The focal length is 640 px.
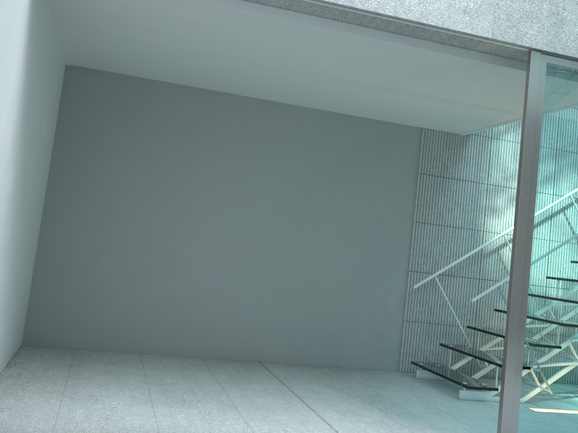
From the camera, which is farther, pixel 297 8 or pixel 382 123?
pixel 382 123

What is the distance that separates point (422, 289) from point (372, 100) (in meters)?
1.65

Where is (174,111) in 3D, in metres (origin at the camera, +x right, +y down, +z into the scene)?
(-0.86, -0.79, 4.74)

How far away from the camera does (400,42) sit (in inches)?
129

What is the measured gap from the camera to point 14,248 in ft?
11.0

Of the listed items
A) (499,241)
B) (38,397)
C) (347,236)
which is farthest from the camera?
(499,241)

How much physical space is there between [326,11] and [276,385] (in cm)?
235

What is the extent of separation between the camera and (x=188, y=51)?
3.87 metres

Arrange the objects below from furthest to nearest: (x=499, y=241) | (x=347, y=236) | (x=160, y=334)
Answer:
(x=499, y=241) > (x=347, y=236) > (x=160, y=334)

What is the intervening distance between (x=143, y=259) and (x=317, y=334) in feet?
4.79

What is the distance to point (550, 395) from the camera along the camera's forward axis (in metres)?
3.27

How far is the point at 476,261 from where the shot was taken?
5406 mm

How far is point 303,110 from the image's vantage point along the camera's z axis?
502cm

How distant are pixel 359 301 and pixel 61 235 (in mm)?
2316

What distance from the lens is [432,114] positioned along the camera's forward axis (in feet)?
15.7

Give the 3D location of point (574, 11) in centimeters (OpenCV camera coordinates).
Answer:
(151, -109, 333)

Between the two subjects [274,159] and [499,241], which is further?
[499,241]

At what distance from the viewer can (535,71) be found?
3.27m

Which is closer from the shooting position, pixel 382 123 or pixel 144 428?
pixel 144 428

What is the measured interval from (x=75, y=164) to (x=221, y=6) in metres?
2.04

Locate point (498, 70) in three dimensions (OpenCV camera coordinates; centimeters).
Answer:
(117, -82, 354)

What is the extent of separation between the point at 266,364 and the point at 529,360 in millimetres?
2123

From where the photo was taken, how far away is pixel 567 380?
3.30 metres
